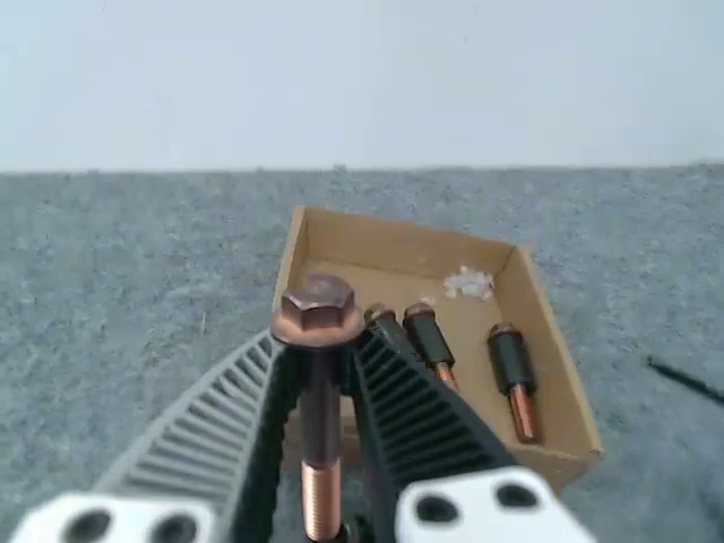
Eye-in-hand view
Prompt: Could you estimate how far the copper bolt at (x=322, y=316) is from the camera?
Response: 0.108 m

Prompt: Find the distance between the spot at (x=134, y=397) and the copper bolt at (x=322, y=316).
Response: 0.177 m

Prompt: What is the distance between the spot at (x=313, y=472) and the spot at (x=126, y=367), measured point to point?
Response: 0.168 m

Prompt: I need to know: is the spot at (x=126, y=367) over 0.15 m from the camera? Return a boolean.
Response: true

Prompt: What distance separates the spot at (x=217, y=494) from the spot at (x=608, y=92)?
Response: 0.542 m

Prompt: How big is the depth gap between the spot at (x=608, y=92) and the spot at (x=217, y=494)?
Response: 0.427 m

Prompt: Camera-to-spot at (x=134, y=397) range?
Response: 0.245 m

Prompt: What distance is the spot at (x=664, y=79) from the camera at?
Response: 0.514 m

